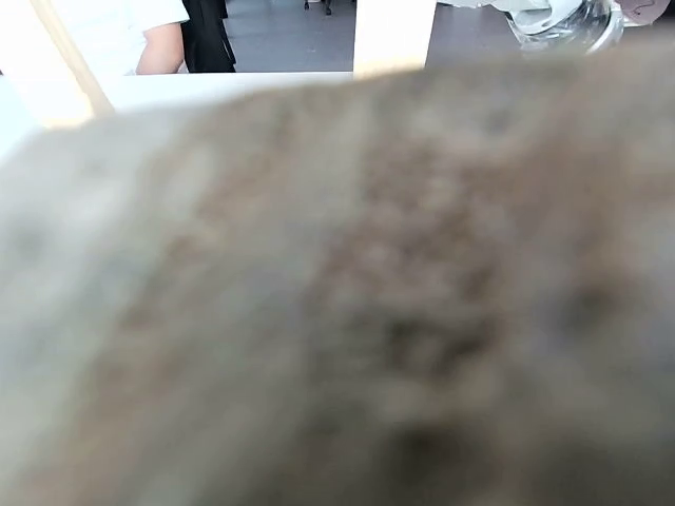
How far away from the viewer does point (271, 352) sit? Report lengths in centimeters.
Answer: approximately 6.9 centimeters
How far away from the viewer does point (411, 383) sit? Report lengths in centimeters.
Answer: approximately 8.3 centimeters
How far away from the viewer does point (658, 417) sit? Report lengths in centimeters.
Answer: approximately 6.1 centimeters
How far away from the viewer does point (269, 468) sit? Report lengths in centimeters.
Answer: approximately 5.4 centimeters
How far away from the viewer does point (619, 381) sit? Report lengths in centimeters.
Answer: approximately 7.3 centimeters
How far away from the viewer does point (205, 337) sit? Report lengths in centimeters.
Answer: approximately 7.5 centimeters
